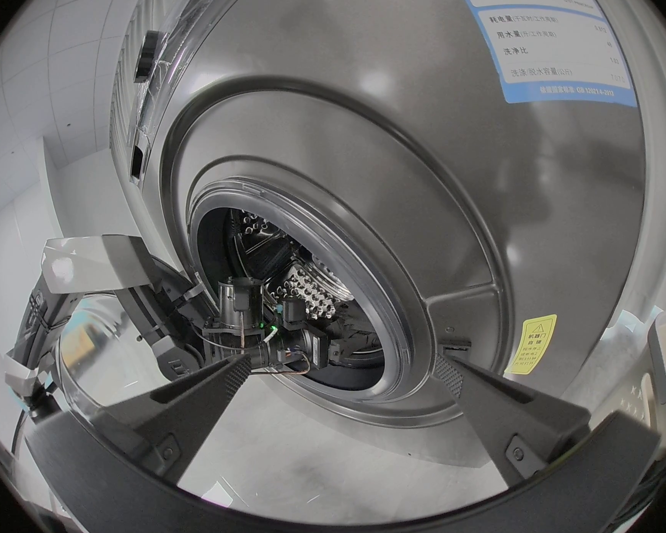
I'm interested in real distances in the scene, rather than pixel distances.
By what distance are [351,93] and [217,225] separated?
250 mm

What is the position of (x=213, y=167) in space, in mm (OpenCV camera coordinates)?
(-98, -79, 136)

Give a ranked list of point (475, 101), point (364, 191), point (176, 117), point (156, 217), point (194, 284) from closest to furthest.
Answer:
1. point (475, 101)
2. point (364, 191)
3. point (176, 117)
4. point (156, 217)
5. point (194, 284)

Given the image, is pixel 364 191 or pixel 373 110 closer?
pixel 373 110

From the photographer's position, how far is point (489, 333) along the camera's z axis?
0.088 m

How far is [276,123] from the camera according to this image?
86mm

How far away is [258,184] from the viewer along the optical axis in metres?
0.117

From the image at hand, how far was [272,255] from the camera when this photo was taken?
506 mm

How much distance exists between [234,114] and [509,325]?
192 mm

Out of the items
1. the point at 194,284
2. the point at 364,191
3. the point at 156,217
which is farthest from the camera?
the point at 194,284

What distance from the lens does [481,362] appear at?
4.02 inches

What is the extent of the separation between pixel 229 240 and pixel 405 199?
0.296 m

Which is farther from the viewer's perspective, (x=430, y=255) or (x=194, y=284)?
(x=194, y=284)

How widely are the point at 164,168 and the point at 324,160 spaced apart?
8.60 inches

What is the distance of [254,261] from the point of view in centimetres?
45.2

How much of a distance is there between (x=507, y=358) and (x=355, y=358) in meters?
0.256

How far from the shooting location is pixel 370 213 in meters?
0.092

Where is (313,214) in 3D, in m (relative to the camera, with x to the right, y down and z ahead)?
(-0.011, -0.029, 0.109)

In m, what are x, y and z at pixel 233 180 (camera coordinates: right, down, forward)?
(-0.073, -0.062, 0.128)

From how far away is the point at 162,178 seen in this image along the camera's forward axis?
0.186 meters

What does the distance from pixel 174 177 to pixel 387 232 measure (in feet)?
0.789

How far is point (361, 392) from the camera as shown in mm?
222

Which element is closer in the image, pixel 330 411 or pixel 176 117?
pixel 176 117
